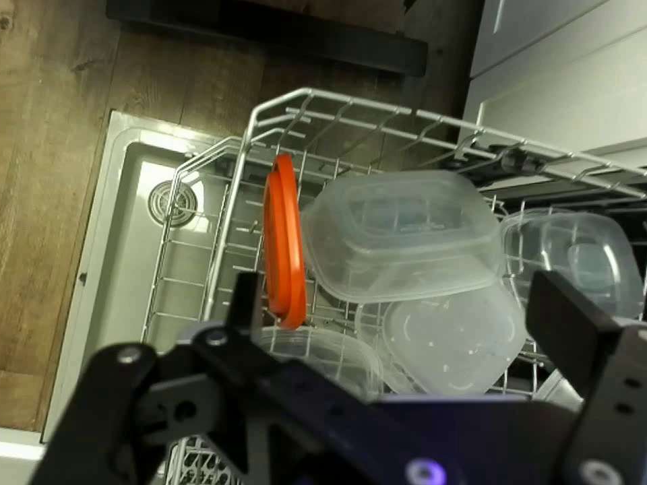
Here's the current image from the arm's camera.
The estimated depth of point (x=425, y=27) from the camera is 45.8 inches.
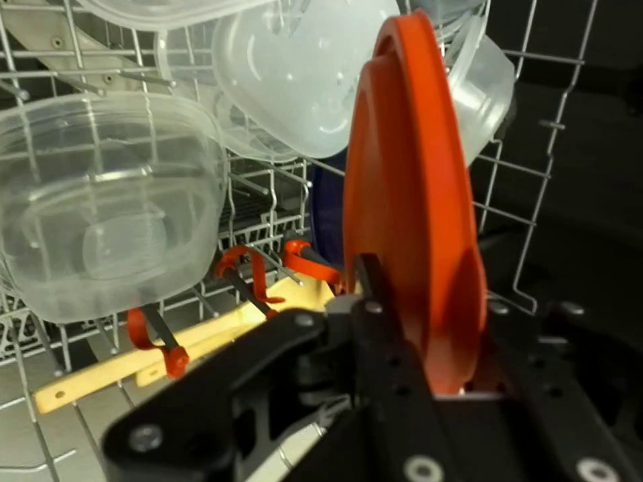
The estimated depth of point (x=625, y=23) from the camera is 17.4 inches.
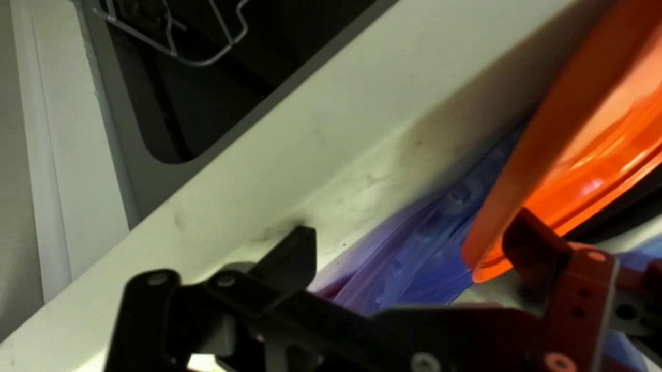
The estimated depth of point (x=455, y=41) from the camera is 4.6 inches.
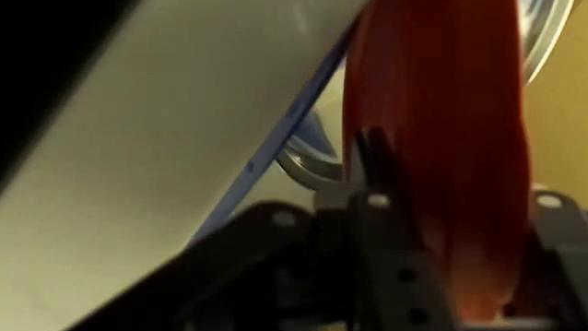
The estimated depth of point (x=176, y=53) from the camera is 5.6 inches.
